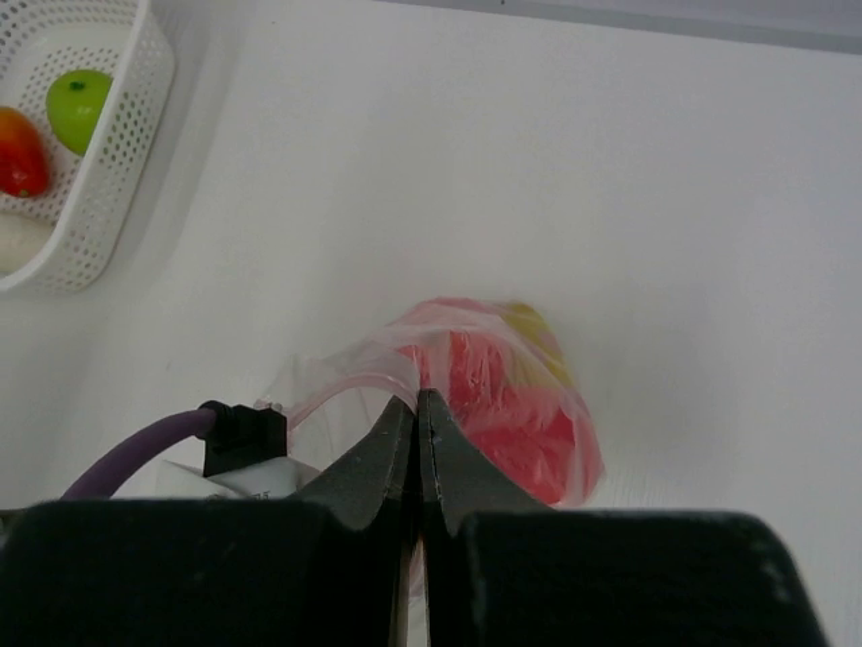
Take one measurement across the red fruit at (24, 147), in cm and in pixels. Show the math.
Real size ≈ 8.4 cm
Edge pixels: (24, 115), (24, 197)
Size in pixels = 197 - 115 = 82 px
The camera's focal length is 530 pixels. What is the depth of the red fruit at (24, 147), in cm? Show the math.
Depth = focal length × real size / size in pixels = 530 × 8.4 / 82 = 54.3 cm
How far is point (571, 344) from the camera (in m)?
0.44
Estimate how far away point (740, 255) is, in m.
0.44
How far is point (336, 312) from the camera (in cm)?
47.2
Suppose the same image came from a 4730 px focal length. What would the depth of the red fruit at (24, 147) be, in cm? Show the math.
Depth = focal length × real size / size in pixels = 4730 × 8.4 / 82 = 484.5 cm
